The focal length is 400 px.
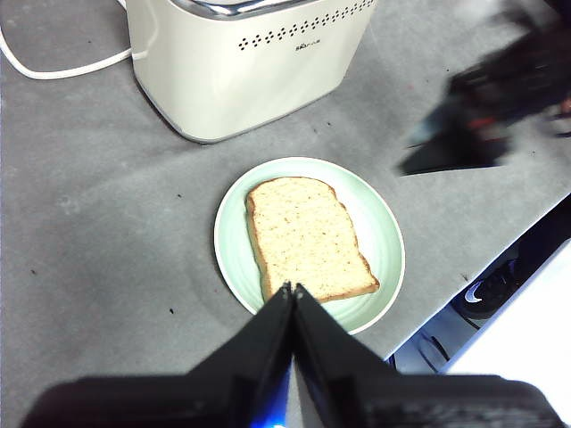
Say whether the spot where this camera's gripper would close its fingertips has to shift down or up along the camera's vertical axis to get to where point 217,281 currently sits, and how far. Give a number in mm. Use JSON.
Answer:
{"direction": "down", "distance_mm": 38}

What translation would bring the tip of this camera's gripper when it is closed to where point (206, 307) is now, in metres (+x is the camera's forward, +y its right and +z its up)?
(0.249, -0.080, -0.060)

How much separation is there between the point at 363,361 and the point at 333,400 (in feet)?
0.050

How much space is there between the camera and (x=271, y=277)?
1.295 feet

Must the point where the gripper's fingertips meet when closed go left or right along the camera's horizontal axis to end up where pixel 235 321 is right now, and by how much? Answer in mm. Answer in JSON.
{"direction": "left", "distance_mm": 53}

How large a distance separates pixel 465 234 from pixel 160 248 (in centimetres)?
35.1

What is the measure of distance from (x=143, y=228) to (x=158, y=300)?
0.247 ft

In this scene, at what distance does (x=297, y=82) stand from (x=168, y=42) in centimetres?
14.9

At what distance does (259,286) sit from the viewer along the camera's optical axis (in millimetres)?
400

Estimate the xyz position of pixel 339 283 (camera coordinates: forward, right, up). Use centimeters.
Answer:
(40.9, 4.8, -7.0)

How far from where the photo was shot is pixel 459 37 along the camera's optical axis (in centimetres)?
68.2

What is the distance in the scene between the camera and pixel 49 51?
0.481m

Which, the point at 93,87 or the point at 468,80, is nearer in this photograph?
the point at 468,80

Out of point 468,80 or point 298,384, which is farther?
point 468,80

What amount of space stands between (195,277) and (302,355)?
308 mm

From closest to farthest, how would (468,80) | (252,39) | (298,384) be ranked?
(298,384) → (468,80) → (252,39)

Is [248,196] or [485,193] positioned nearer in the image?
[248,196]

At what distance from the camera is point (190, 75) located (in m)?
0.366

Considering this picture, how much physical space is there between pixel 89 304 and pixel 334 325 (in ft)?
1.068

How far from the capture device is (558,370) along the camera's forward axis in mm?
431

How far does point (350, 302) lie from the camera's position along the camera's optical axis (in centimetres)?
40.4

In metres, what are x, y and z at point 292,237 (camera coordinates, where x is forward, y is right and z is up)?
(0.424, 0.000, -0.024)

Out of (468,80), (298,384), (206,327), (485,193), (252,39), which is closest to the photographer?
(298,384)

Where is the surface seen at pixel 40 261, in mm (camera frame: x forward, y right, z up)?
(367, -226, -42)

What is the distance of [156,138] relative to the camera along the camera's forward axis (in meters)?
0.456

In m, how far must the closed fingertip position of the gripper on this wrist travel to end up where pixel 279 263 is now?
0.276

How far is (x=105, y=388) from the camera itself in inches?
2.16
